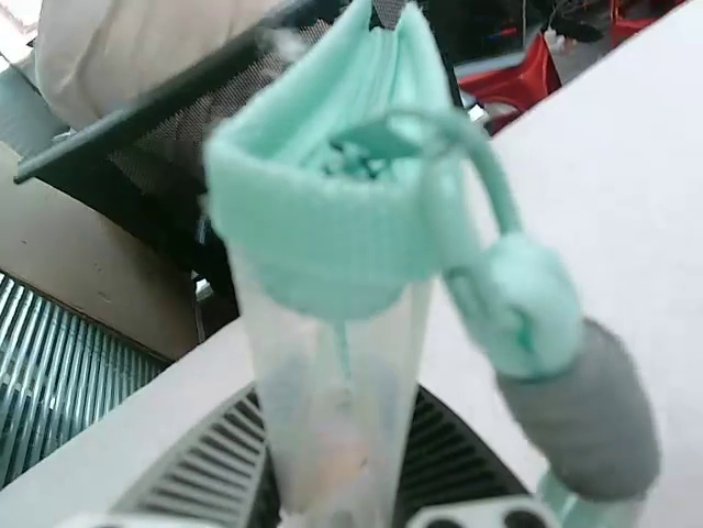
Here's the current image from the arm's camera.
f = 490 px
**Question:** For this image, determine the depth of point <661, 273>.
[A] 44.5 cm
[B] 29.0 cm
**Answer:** [B]

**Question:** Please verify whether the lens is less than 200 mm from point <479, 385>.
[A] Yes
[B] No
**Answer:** [B]

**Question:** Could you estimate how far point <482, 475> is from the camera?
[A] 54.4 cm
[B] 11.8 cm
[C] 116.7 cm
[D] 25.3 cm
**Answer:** [B]

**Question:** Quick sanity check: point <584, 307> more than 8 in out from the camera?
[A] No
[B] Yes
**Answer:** [B]

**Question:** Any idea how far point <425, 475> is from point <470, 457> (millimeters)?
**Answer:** 12 mm

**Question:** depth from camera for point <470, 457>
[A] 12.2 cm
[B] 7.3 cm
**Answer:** [A]

